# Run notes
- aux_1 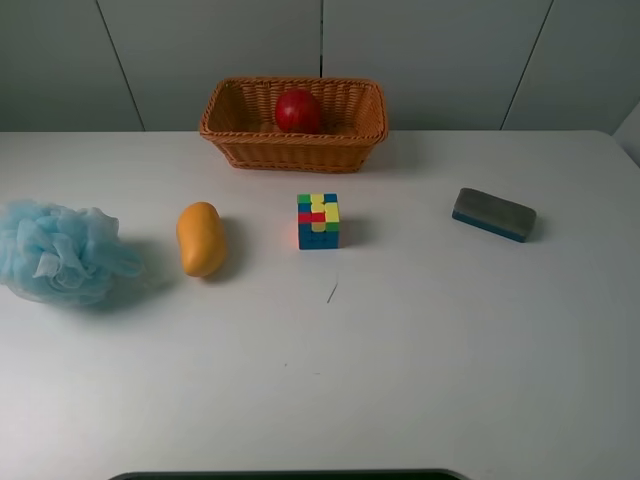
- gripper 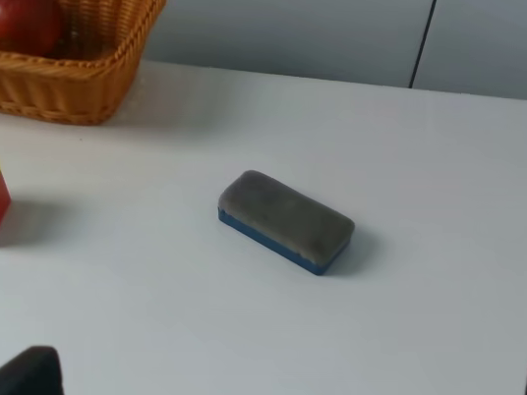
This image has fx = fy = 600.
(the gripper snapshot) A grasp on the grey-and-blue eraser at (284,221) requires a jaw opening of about 2.1 in.
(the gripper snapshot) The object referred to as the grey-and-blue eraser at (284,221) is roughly 4.4 in long.
